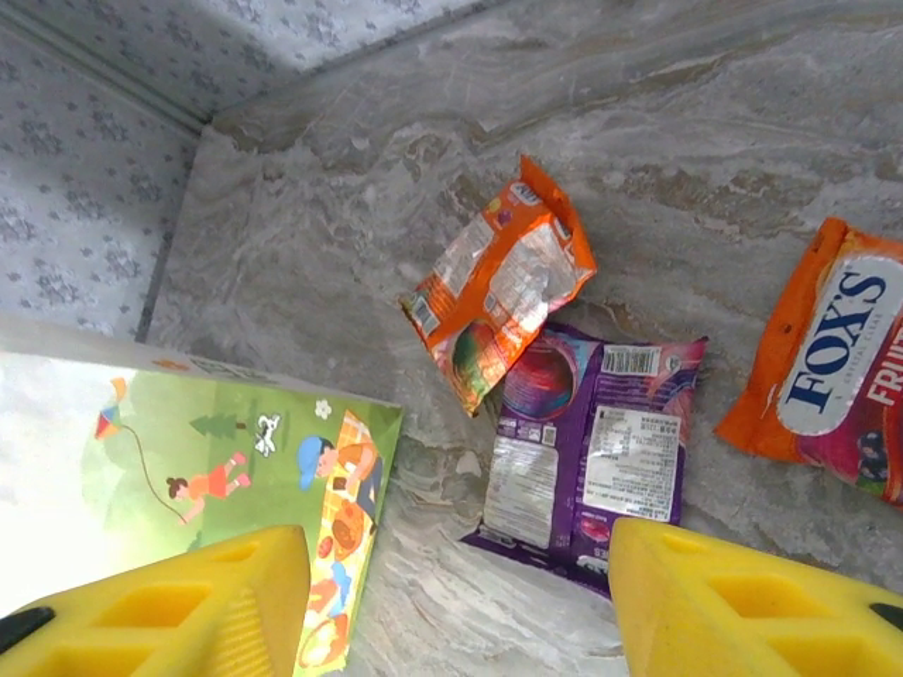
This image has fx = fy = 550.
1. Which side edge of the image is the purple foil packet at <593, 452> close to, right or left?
right
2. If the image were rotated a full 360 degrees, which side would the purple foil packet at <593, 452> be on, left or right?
right
